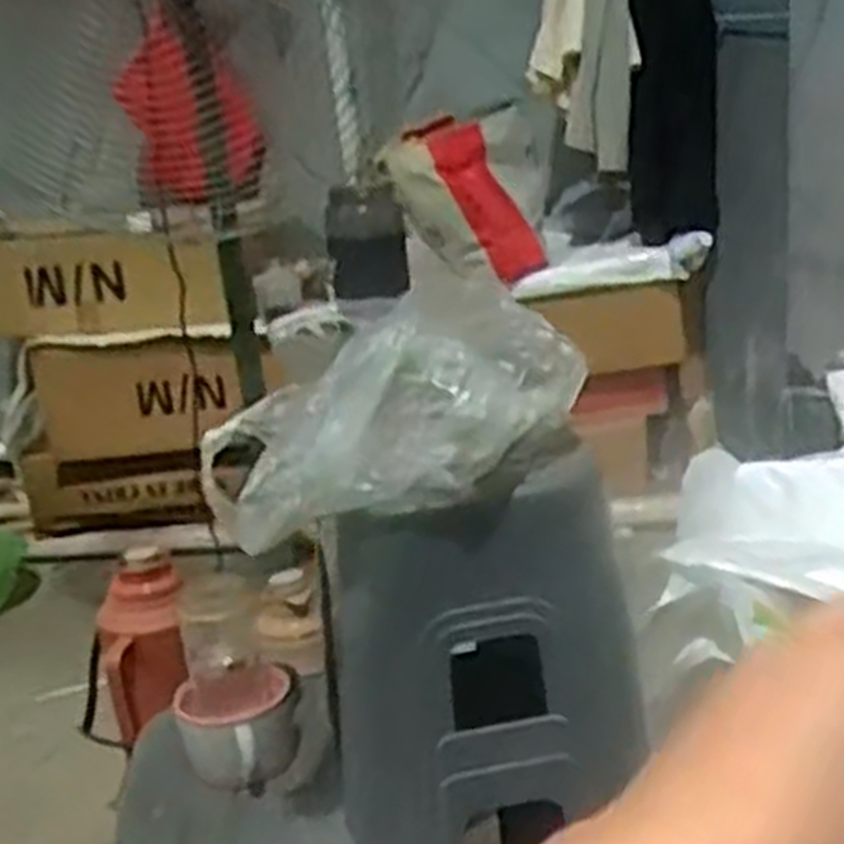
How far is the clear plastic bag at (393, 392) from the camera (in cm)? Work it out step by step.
Edges: (202, 471), (585, 360)
Actual size ≈ 29.6 cm
Size in the image = √((585 - 202)² + (471 - 360)²) = 399 px
Focal length ≈ 1180 px
Distance from the camera = focal length × actual size / size in the image = 1180 × 29.6 / 399 = 87.5 cm
